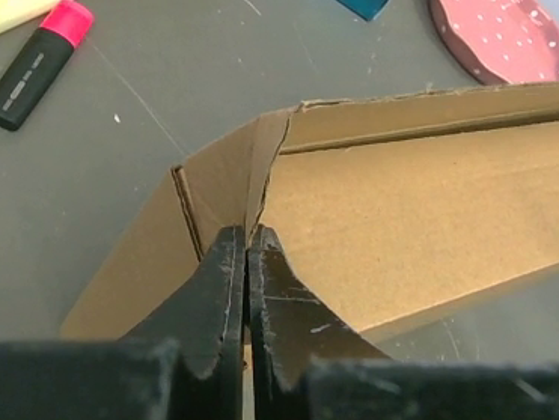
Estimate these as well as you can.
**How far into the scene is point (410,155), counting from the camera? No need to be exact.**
Maybe 224 mm.

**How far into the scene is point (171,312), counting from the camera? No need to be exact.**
Maybe 92 mm.

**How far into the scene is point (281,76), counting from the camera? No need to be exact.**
Maybe 472 mm.

